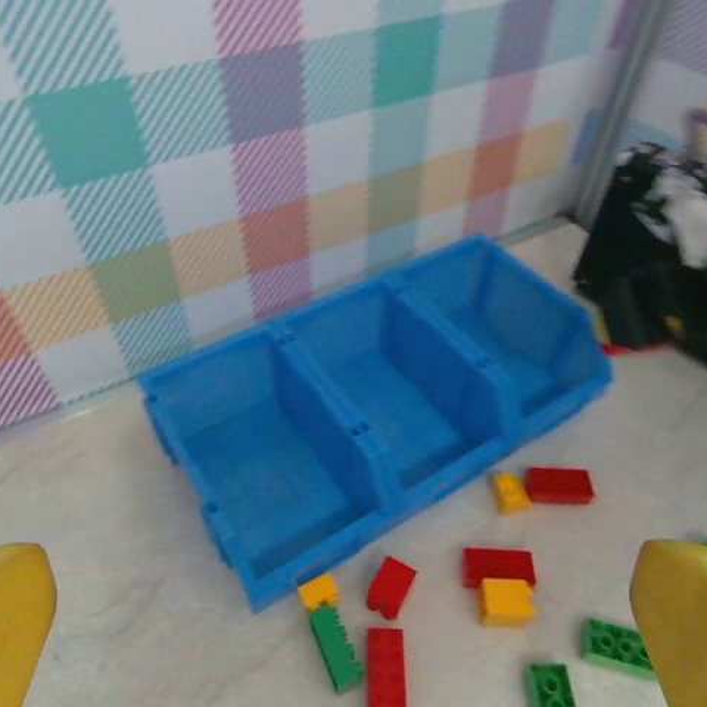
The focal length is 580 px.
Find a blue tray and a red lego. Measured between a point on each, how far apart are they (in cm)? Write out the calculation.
Blue tray: pixel (330, 420), depth ≈ 55.9 cm
Red lego: pixel (392, 582), depth ≈ 51.3 cm
Offset in the image plane ≈ 15.0 cm
Depth offset = 55.9 − 51.3 = 4.6 cm
Distance = √(offset in the image plane² + depth offset²) = √(15.0² + 4.6²) = 15.7 cm
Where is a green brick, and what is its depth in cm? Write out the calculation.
Position in the image: (611, 647)
Opposite edges: (614, 670), (626, 627)
Apparent size = √((626 − 614)² + (670 − 627)²) = 45 px
Real size ≈ 3.7 cm
Depth = focal length × real size ÷ apparent size = 580 × 3.7 ÷ 45 = 47.7 cm
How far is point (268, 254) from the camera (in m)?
0.723
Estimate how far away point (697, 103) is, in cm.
78.1
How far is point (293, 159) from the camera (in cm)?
65.6
